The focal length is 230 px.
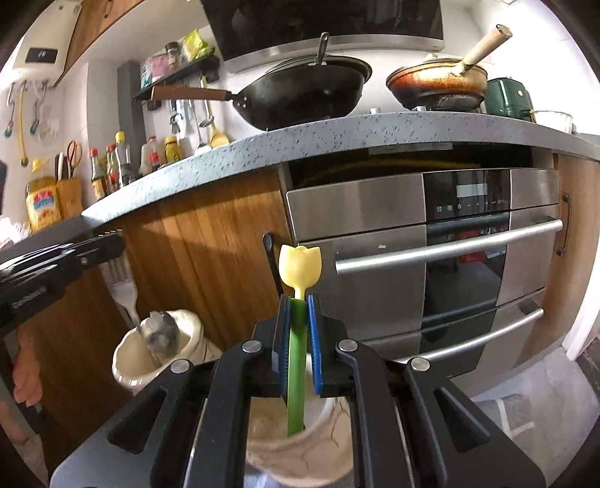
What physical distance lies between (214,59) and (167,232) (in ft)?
2.553

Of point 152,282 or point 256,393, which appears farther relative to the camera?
point 152,282

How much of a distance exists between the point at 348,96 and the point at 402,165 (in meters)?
0.258

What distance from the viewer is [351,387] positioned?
0.214 ft

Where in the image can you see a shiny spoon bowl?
(161,334)

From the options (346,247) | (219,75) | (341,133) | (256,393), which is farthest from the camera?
(219,75)

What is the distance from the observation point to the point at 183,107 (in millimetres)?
742

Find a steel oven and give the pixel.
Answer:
(450, 255)

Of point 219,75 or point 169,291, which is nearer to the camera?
point 169,291

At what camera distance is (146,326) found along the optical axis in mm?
157

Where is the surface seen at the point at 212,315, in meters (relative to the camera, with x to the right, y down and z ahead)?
(-0.164, 0.134, 0.409)

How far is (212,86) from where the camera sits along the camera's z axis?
738 mm

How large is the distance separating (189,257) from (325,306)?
24.7 cm

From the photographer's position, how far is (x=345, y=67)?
15.09 inches

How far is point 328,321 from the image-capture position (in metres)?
0.096

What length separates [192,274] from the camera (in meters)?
0.381

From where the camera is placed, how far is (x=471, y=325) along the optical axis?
14.21 inches

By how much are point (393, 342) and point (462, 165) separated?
33.9cm

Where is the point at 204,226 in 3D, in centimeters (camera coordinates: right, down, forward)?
(-14.7, -3.1, 34.6)
